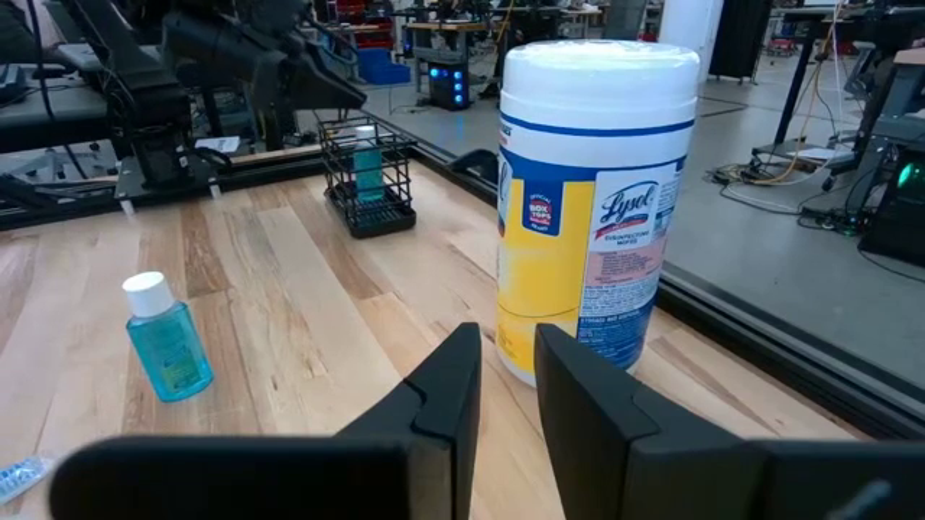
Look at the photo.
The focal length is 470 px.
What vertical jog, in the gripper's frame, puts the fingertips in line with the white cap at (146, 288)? down 5.8 cm
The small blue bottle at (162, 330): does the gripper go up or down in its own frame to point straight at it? down
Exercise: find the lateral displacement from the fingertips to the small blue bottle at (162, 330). left 20.2 cm
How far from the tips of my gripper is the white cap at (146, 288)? 26.5 cm
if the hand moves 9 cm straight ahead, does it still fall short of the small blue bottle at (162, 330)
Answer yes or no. yes
